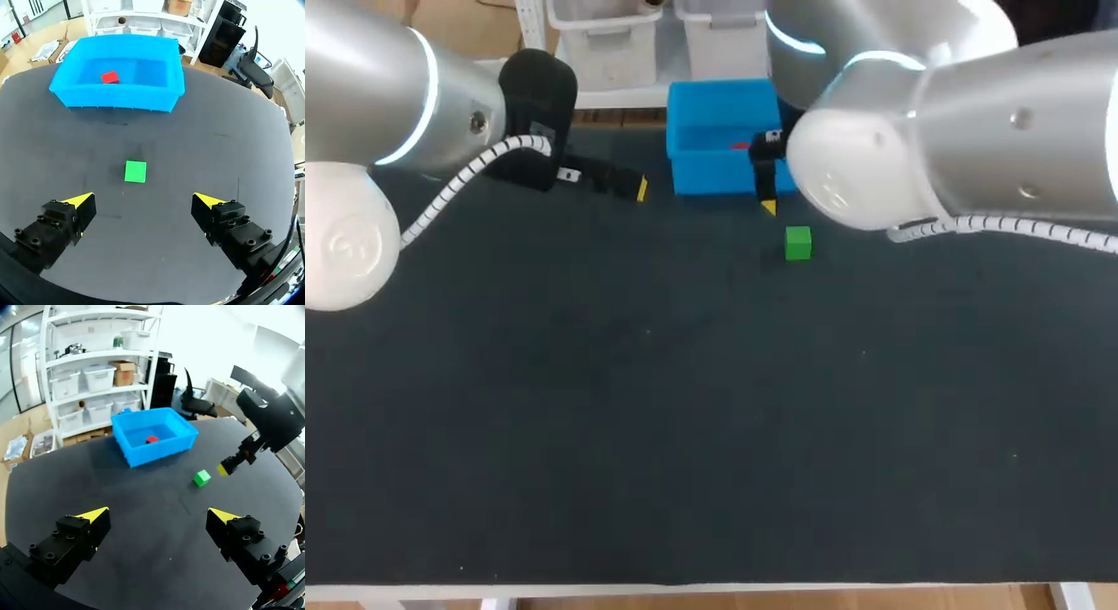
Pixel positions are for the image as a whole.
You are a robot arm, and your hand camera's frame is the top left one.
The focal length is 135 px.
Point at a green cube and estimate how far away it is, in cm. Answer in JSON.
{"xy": [136, 172], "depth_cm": 18.7}
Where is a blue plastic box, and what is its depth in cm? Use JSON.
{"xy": [115, 95], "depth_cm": 20.0}
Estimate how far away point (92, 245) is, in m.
0.17
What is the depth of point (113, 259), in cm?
17.0
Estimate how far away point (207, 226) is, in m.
0.08
